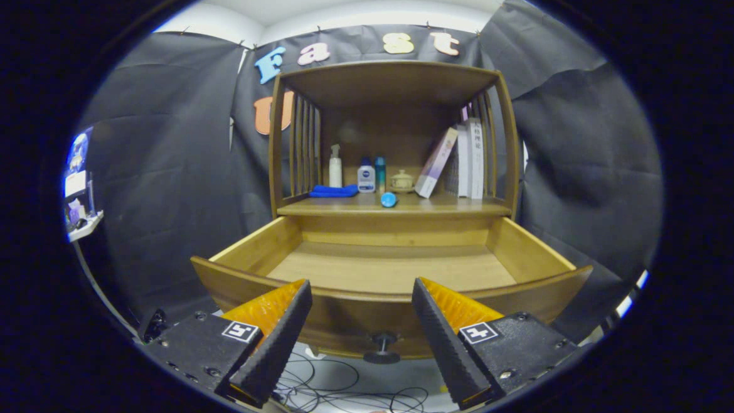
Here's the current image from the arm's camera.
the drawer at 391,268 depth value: 39.1 centimeters
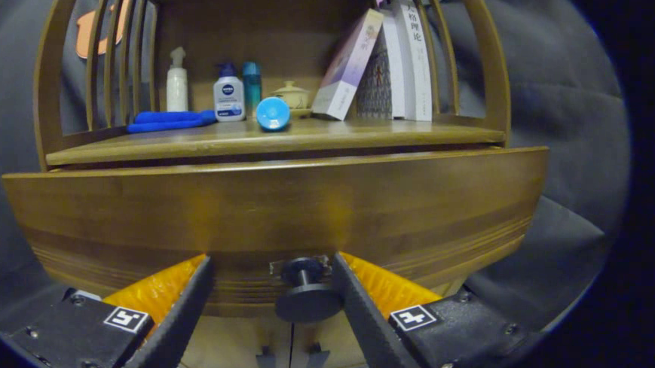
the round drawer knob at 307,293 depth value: 11.6 centimeters
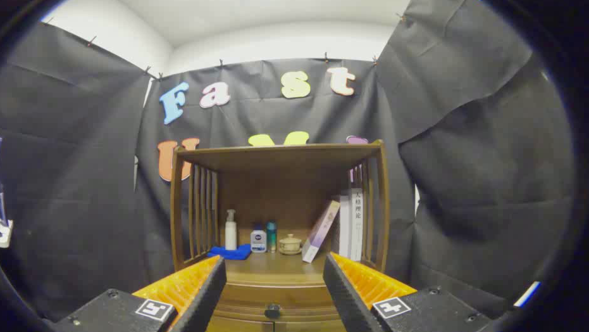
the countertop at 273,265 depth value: 52.9 centimeters
